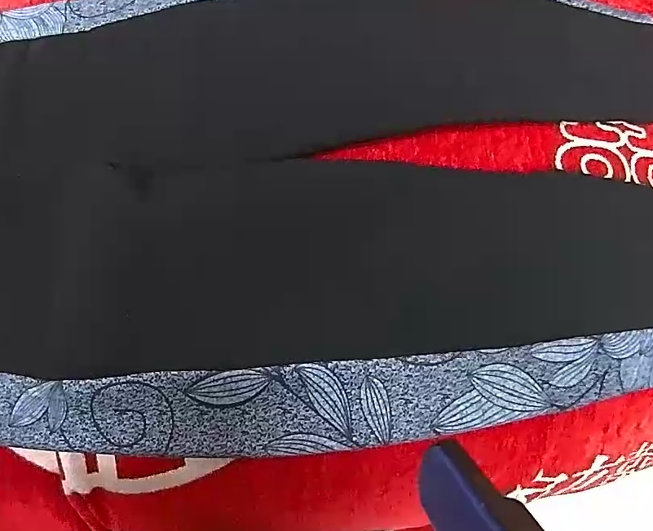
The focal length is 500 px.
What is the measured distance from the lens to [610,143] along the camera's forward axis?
1.226ft

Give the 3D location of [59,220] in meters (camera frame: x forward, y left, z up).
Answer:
(0.295, 0.173, 0.032)

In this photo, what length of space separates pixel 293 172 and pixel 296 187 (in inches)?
0.43

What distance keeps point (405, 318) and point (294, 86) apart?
0.178 metres

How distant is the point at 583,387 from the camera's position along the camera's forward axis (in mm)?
315

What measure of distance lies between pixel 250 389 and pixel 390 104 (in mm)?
218

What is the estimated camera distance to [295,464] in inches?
11.91

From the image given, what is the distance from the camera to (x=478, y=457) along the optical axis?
1.026 feet

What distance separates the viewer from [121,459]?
0.300m

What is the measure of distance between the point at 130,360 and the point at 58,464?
10.9 centimetres

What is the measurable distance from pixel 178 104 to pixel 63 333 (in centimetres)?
17.7

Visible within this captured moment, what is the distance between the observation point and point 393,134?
34.6 centimetres

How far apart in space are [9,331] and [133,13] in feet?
0.908

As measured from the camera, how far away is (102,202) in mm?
303

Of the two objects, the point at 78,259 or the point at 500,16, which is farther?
the point at 500,16

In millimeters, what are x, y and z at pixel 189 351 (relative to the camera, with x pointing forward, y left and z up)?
(284, 80, -51)

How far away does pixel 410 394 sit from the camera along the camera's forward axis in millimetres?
298

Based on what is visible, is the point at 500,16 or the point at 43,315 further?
the point at 500,16

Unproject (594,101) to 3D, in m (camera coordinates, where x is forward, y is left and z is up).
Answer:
(0.383, -0.245, 0.144)

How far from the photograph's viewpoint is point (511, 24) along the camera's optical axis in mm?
388
